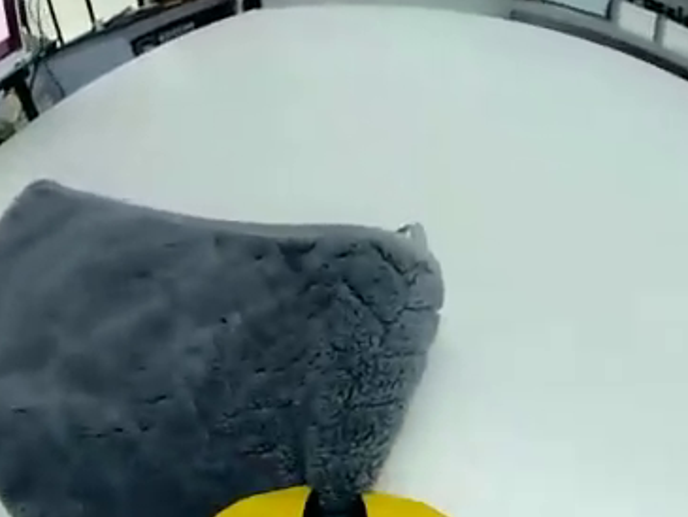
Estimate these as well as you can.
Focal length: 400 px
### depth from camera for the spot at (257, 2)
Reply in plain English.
It's roughly 2.386 m from the lens.

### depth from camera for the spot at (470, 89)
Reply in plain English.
It's roughly 0.410 m from the lens.

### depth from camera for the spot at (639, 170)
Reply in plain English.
It's roughly 0.293 m from the lens.

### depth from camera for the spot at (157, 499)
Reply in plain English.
It's roughly 0.109 m from the lens.

